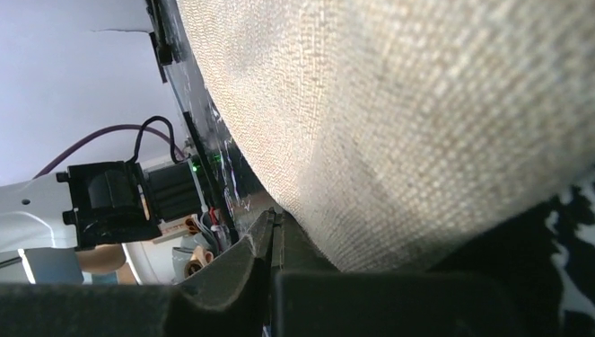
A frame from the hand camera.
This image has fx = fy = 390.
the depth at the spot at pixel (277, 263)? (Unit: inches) 3.9 inches
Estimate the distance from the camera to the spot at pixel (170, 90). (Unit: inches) 26.9 inches
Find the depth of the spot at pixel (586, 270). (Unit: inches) 1.6 inches
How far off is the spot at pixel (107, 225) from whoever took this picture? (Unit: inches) 15.1 inches
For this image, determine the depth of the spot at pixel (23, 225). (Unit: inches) 13.7 inches
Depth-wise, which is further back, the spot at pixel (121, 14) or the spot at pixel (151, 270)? the spot at pixel (151, 270)
